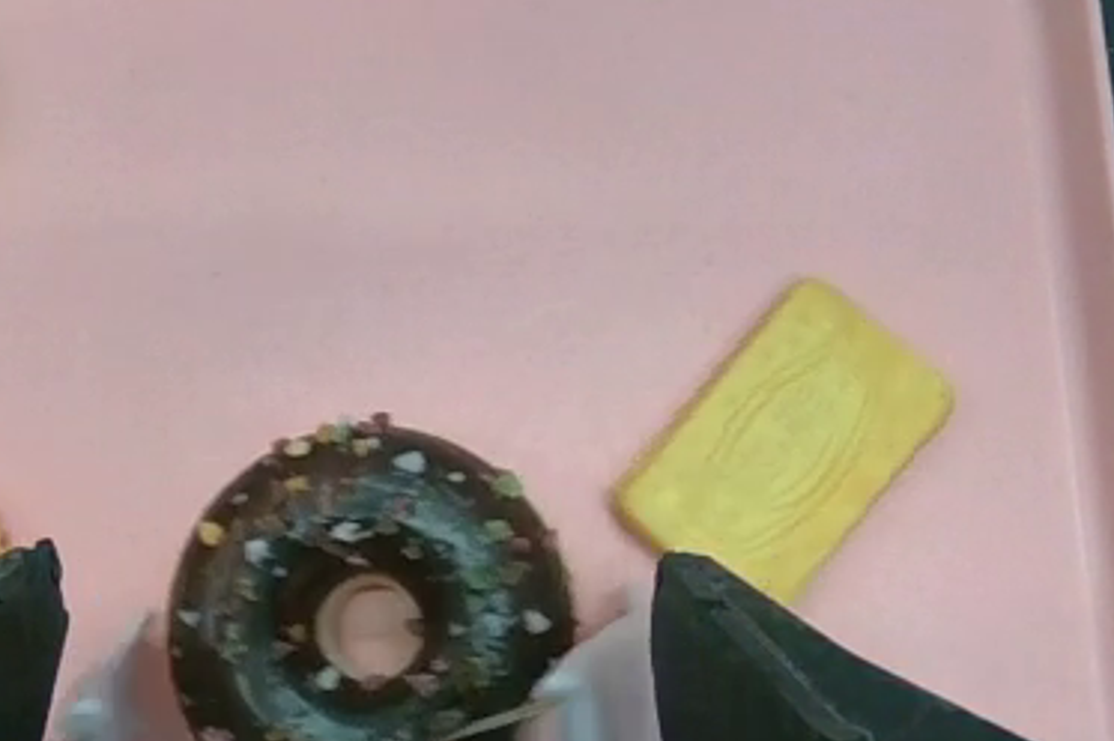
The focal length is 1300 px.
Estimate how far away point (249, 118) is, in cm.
24.5
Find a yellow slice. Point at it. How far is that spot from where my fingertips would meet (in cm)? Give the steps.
Where the fingertips would meet: pixel (346, 582), depth: about 14.9 cm
Yellow slice: pixel (751, 488), depth: about 22.7 cm
Forward = object depth - fingertip depth = 22.7 - 14.9 = 7.8 cm
Right of the fingertips: about 6.7 cm
Down from the fingertips: about -0.7 cm
Straight-line distance = sqrt(forward^2 + right^2 + down^2) = sqrt(7.8^2 + 6.7^2 + (-0.7)^2) = 10.3 cm
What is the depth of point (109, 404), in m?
0.24
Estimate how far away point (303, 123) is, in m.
0.24
